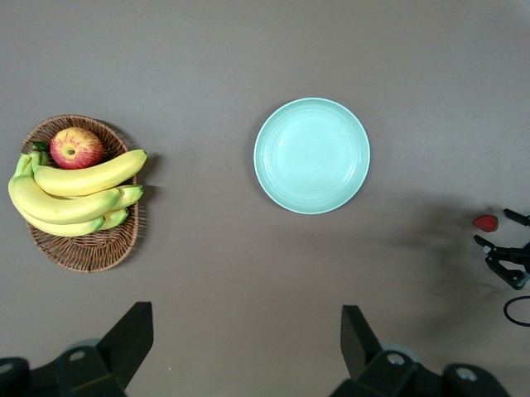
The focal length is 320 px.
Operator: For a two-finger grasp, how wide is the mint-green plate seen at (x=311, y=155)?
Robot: about 200 millimetres
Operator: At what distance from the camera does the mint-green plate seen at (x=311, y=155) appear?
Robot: about 571 millimetres
